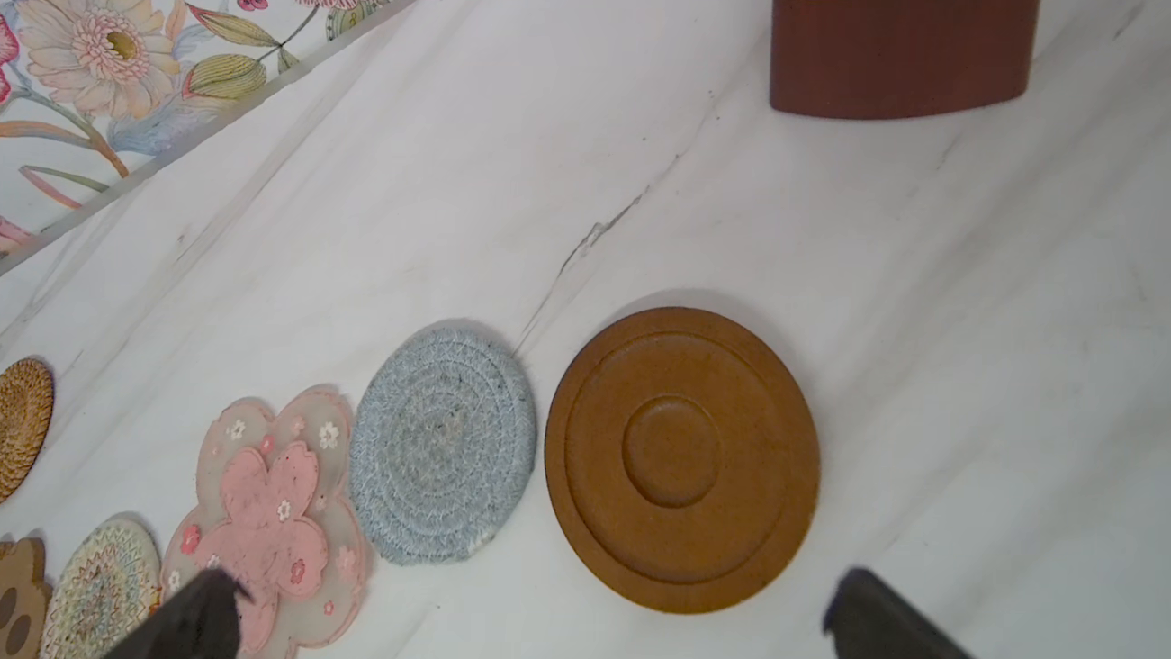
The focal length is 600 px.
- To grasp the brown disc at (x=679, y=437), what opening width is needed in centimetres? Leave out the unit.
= 10.7
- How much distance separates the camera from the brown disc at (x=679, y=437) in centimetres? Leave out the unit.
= 24.3
